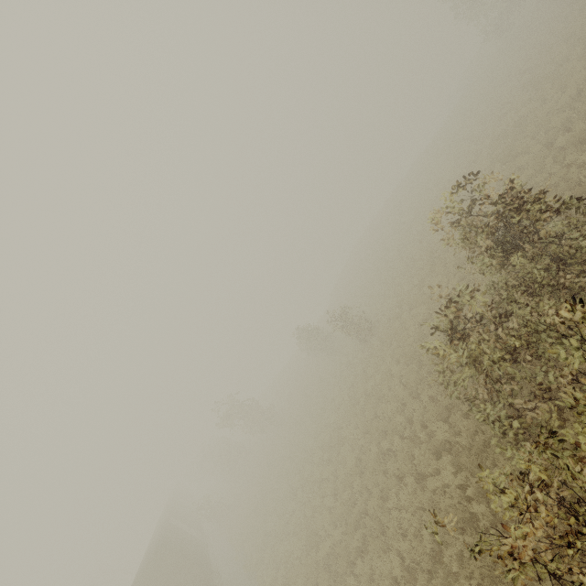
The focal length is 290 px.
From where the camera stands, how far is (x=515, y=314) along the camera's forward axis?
19.3ft

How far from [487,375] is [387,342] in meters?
11.1

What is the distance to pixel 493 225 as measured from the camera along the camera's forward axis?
22.4ft

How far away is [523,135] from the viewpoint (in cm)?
1548

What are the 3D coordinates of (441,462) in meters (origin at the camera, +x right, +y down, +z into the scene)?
(4.35, 4.96, 8.56)

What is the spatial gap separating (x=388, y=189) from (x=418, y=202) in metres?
33.3

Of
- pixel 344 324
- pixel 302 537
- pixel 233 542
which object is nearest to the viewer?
pixel 302 537

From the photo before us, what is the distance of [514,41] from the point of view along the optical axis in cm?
2727

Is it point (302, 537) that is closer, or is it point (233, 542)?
point (302, 537)

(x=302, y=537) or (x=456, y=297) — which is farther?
(x=302, y=537)

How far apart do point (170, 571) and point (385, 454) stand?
599 inches

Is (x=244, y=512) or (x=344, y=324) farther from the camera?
(x=244, y=512)

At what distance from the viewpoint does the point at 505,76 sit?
23.6 m

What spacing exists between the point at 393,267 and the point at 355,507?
58.4ft

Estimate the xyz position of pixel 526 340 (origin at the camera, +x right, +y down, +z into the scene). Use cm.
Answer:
(457, 93, 575)

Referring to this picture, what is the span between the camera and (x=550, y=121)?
13836 mm

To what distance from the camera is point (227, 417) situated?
2883 centimetres

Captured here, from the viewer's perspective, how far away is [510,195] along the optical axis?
6.37 metres

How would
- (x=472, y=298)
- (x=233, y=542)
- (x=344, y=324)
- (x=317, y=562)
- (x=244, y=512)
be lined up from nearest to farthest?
(x=472, y=298)
(x=317, y=562)
(x=344, y=324)
(x=233, y=542)
(x=244, y=512)

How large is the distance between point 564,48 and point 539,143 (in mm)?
8533

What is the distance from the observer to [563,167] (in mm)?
11375
